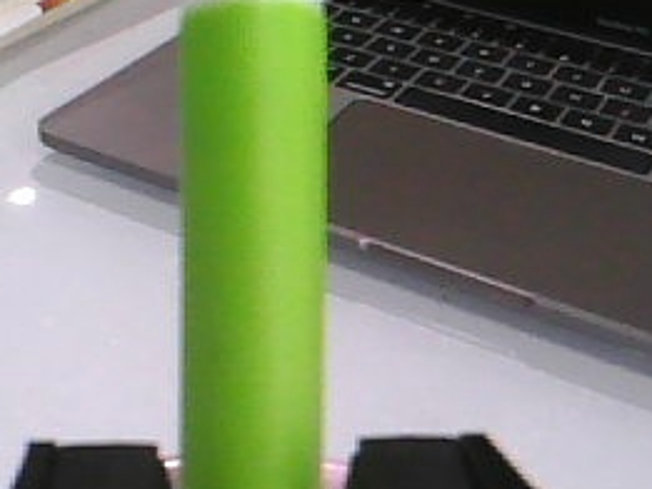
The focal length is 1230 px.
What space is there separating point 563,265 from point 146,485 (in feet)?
0.938

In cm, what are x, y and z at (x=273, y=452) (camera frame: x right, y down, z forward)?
(-0.5, 1.8, 11.0)

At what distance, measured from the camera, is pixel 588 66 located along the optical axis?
0.500m

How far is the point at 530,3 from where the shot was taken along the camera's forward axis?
54.1 centimetres

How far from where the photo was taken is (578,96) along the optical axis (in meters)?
0.475

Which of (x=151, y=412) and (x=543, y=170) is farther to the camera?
(x=543, y=170)

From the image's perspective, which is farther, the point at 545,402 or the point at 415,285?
the point at 415,285

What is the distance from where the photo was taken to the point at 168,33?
511mm

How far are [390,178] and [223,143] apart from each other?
30.1 centimetres

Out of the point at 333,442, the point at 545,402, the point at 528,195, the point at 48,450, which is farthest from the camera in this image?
the point at 528,195

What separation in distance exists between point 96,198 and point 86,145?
0.022 meters

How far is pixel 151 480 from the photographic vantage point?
105mm

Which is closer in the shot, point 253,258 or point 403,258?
point 253,258

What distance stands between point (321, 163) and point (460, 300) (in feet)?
0.851

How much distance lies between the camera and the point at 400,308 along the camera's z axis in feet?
1.196

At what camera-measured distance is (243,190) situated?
0.358 feet

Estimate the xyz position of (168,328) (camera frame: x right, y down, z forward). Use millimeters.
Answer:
(-44, 24, 345)

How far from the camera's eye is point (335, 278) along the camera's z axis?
1.222ft

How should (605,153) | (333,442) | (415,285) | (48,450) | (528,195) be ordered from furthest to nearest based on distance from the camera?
(605,153) → (528,195) → (415,285) → (333,442) → (48,450)

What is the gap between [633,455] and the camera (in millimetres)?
322

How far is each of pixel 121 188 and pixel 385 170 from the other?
8.9 cm

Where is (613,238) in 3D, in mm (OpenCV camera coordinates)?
(89, -2, 391)
